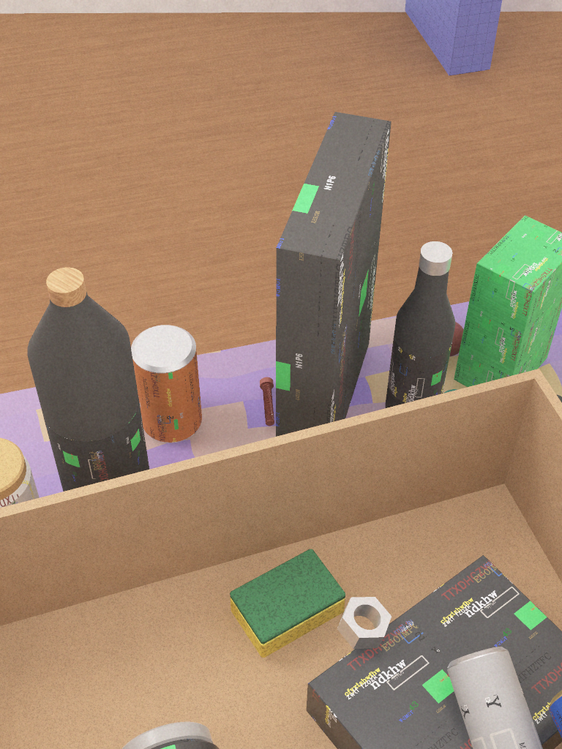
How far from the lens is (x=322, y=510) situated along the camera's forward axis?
100.8 centimetres

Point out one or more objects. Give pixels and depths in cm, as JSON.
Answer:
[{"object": "bolt", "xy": [268, 401], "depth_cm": 114.4}, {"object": "box", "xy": [512, 305], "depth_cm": 105.1}]

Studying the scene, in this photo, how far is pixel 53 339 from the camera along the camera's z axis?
0.858 m

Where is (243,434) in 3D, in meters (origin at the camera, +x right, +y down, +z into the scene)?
(-0.041, 0.066, 1.129)

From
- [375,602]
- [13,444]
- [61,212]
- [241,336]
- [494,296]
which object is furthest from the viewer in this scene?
[61,212]

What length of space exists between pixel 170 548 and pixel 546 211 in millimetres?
1796

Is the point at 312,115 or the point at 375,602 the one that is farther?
the point at 312,115

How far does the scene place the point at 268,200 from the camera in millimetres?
2530

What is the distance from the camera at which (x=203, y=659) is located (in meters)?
0.953

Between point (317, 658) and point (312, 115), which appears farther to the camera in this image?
point (312, 115)

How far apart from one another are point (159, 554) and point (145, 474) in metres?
0.120

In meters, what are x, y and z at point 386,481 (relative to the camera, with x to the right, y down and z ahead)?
(0.102, 0.104, 1.008)

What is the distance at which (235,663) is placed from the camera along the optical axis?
3.120 feet

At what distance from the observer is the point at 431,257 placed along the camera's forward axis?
3.208 ft

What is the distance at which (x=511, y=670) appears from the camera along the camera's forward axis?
0.846 metres

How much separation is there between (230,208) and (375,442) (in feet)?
5.368

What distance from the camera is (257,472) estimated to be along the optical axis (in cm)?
92.7

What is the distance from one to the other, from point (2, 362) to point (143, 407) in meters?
1.173
